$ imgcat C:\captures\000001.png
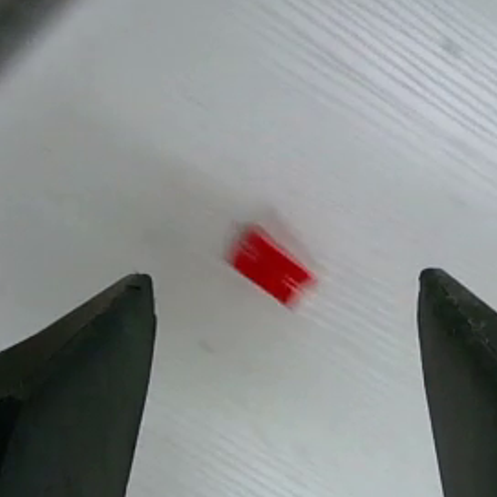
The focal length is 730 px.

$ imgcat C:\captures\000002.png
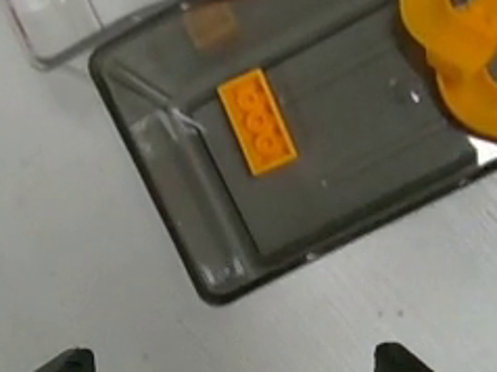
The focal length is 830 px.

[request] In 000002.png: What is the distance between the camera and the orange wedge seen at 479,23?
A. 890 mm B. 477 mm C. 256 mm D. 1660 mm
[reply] C
